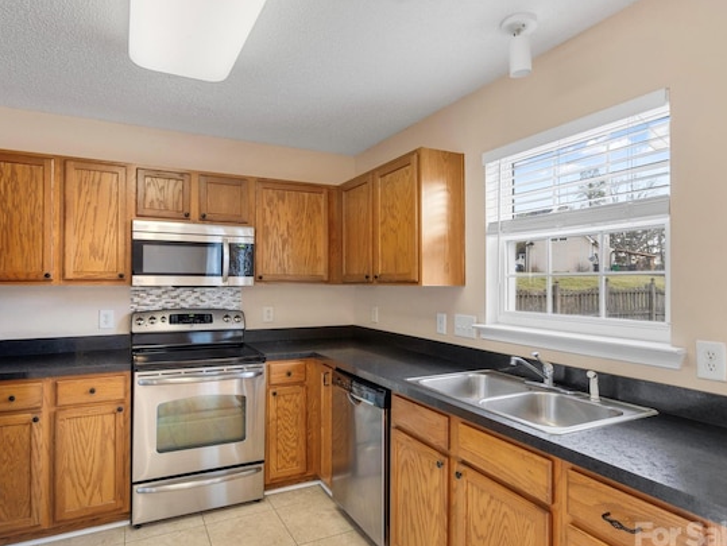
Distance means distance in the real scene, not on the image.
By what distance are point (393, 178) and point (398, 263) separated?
1.72 ft

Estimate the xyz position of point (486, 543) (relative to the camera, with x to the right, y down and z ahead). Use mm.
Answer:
(436, 970, 1613)

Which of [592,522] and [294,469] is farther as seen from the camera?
[294,469]

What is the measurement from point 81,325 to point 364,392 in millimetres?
1938

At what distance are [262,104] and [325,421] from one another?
2.01 m

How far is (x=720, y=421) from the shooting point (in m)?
1.51

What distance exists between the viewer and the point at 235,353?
2845 mm

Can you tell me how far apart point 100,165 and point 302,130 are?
1.32 metres

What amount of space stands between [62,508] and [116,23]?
241cm

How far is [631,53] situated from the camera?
1.81 metres

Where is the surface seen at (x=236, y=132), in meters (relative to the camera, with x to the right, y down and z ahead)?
(-0.92, -1.01, 3.21)

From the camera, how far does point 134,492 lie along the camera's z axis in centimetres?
242

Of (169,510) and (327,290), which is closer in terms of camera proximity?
(169,510)

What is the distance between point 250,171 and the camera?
135 inches

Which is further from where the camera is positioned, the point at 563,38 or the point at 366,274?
the point at 366,274

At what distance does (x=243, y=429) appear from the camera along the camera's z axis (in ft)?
8.91

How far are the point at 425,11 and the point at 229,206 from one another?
181cm

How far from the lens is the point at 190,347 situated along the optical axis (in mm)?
2967

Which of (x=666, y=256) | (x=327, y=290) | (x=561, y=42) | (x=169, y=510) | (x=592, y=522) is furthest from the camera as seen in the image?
(x=327, y=290)

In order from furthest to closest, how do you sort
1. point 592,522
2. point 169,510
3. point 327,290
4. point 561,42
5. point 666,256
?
point 327,290 → point 169,510 → point 561,42 → point 666,256 → point 592,522

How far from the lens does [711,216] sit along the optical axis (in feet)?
5.18

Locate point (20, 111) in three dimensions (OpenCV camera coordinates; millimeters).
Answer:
(-2135, -1007, 2701)

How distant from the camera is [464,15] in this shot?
5.98ft
